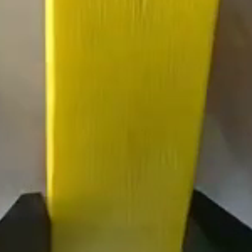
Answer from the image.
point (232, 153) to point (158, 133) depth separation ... 1.0 inches.
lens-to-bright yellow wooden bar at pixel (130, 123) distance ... 3.3 inches.
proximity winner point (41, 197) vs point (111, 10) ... Point (111, 10).
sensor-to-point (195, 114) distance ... 3.3 inches.
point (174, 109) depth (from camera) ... 3.3 inches.
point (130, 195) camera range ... 3.5 inches.
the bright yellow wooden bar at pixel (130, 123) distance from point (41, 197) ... 1.1 inches.
